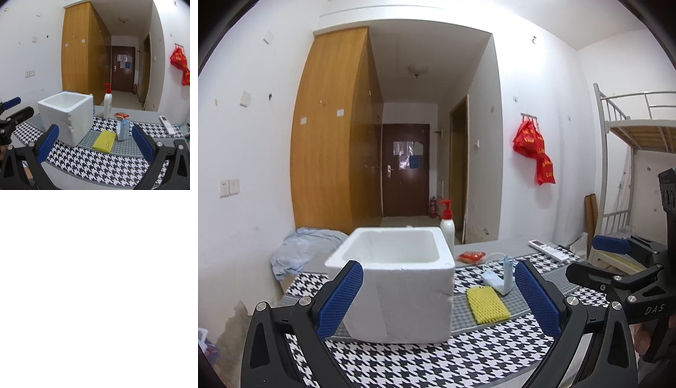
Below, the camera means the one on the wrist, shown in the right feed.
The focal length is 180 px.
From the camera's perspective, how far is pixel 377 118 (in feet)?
9.32

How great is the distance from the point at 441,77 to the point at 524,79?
1546 mm

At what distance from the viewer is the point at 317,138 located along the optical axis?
1.20 meters

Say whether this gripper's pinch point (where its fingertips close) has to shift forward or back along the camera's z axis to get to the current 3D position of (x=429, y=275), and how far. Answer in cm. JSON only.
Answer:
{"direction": "forward", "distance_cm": 9.1}

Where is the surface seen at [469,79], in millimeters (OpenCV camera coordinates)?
(395, -1687, 1967)

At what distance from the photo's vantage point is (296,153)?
1.17m

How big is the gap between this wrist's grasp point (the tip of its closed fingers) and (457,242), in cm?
255.6

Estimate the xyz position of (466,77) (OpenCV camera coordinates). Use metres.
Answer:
(0.379, -1.773, 2.043)

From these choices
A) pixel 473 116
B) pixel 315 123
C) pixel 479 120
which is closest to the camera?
pixel 315 123

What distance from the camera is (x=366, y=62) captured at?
1363 millimetres

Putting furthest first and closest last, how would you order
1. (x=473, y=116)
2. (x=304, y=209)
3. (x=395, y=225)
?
(x=395, y=225)
(x=473, y=116)
(x=304, y=209)

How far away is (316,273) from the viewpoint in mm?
437

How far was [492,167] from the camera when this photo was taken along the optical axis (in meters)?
1.66

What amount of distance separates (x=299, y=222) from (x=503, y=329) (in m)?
1.71

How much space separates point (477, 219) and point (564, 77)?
214.0 cm

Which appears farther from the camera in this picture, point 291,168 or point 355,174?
point 355,174

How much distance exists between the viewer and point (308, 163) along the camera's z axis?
4.019 feet

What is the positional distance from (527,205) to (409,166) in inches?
111.42

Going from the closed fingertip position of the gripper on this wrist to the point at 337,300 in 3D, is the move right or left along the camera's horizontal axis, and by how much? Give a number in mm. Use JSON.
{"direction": "left", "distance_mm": 51}

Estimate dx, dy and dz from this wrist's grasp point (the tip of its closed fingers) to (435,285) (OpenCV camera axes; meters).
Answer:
(-0.003, 0.068, 0.096)

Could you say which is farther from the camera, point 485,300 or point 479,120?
point 479,120

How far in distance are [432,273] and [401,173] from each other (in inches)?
149.80

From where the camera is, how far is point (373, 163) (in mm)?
2636

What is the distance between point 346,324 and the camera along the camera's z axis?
0.734 feet

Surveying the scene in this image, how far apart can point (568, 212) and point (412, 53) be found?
8.927 feet

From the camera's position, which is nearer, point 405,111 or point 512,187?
point 512,187

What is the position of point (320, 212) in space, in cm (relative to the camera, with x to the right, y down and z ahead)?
(-100.2, 4.0, 133.3)
